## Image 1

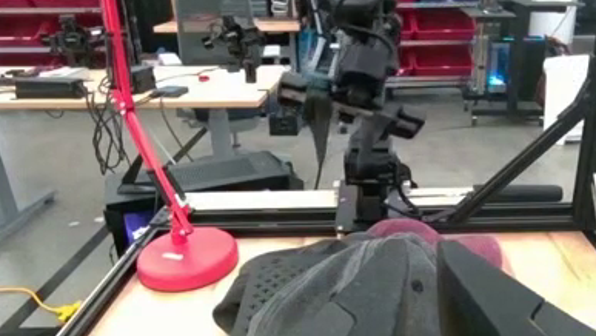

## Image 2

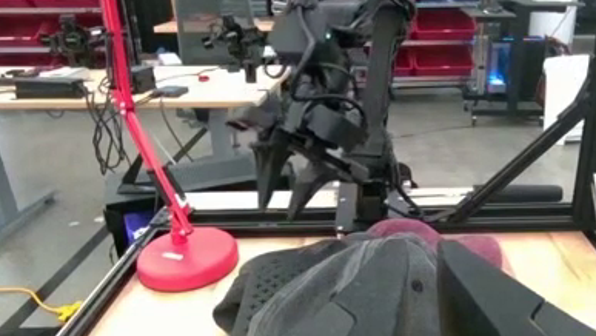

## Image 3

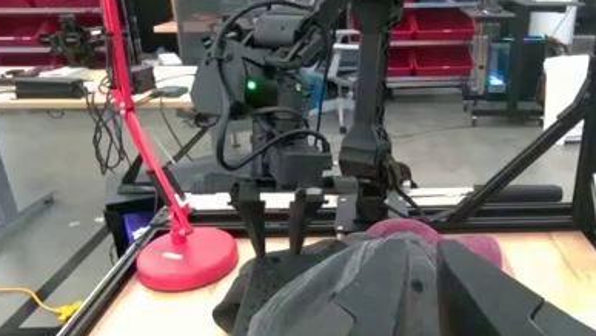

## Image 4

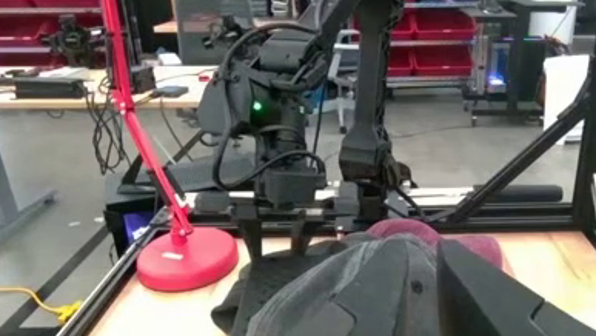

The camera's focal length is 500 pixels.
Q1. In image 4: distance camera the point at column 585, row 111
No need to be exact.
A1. Maybe 0.7 m.

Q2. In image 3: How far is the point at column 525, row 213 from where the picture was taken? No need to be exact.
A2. 0.8 m or so.

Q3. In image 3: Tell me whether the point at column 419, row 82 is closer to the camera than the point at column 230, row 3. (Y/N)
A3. N

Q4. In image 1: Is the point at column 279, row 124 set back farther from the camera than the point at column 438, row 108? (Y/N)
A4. N

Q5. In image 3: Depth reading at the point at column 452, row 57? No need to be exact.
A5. 3.9 m from the camera.

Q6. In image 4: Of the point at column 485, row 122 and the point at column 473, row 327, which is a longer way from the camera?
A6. The point at column 485, row 122 is deeper.

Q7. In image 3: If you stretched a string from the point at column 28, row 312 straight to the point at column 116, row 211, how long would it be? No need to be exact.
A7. About 1.1 m, straight-line.

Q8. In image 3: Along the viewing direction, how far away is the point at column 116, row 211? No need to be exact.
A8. I'd estimate 1.4 m.

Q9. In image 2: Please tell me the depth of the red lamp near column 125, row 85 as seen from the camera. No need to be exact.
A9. It's about 0.8 m away.

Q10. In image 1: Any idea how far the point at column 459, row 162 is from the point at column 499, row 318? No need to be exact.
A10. About 3.3 m, straight-line.

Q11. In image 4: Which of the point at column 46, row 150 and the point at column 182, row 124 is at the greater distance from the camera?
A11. The point at column 46, row 150 is the more distant one.

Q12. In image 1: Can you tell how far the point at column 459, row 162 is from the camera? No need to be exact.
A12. I'd say 3.2 m.

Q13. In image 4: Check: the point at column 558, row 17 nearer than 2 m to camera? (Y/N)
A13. N

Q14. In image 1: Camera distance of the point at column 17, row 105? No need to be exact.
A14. The camera is 2.1 m from the point at column 17, row 105.

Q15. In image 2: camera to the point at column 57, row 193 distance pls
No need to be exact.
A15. I'd estimate 3.3 m.

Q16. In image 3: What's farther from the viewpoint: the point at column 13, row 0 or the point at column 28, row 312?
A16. Looks like the point at column 13, row 0.

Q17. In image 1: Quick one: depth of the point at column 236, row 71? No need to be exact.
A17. Maybe 2.4 m.

